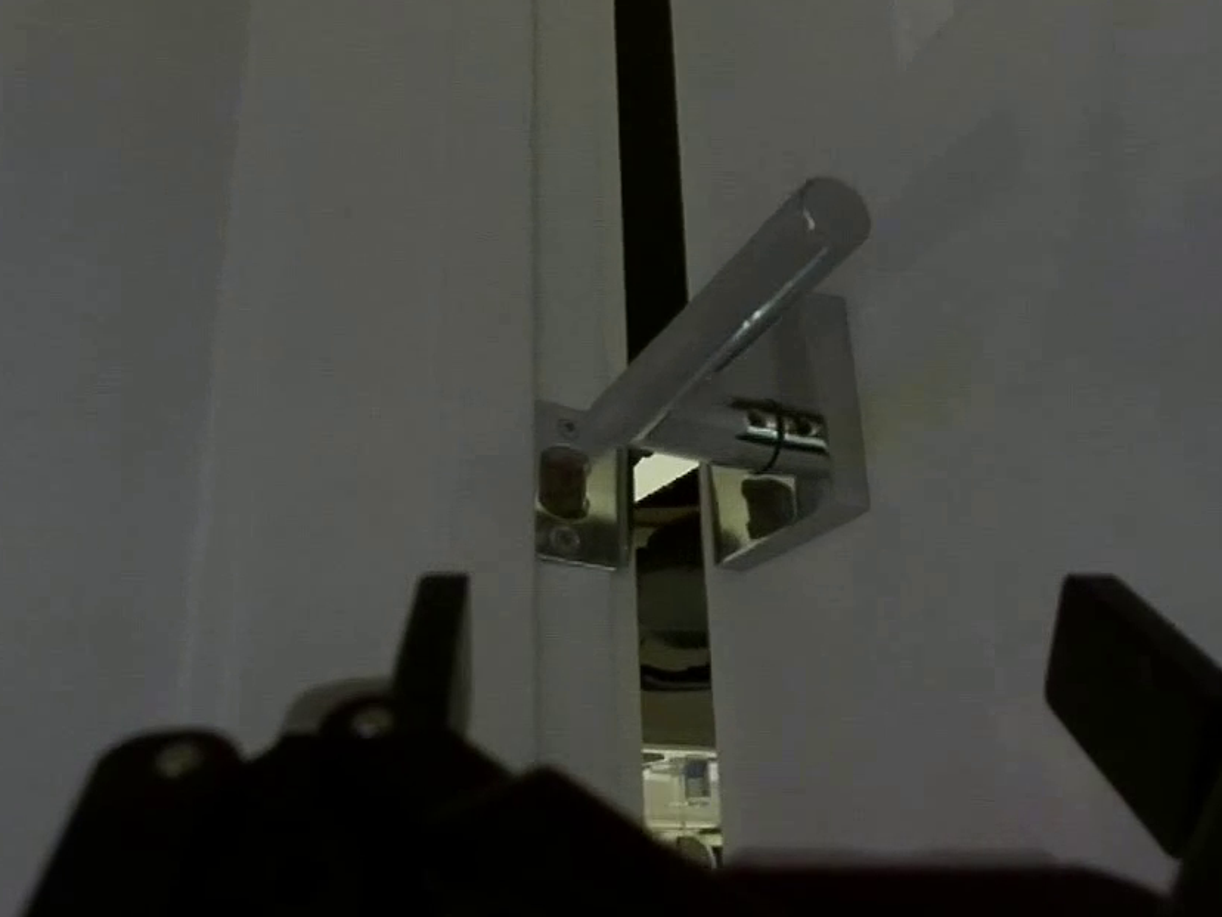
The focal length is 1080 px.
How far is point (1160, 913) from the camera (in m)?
0.08
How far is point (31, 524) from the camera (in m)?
0.30
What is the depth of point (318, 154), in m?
0.37
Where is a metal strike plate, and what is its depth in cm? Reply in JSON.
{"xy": [582, 488], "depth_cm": 37.2}
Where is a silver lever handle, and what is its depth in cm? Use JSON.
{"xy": [812, 234], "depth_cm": 23.6}
